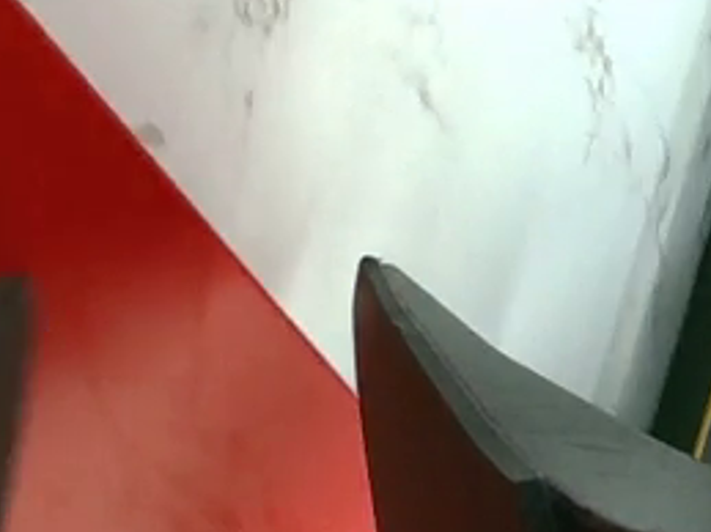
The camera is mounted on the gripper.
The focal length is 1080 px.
Prompt: Guess how far pixel (665, 53) is from the lens.
Response: About 12.3 inches.

Prompt: What's the depth to pixel (616, 330)?
Response: About 13.0 inches.

Prompt: What depth does the camera see pixel (481, 133) at?
Response: About 11.2 inches.

Prompt: Please report the distance between the lens and pixel (509, 305).
Response: About 12.0 inches.

Prompt: I want to know how far pixel (616, 330) is from pixel (481, 133).
Response: About 3.2 inches.

Prompt: Of the two, pixel (37, 437) and pixel (240, 86), which one is farther back?
Response: Pixel (240, 86).

Prompt: 20 inches: is pixel (286, 272) farther than that from the camera?
Response: No.

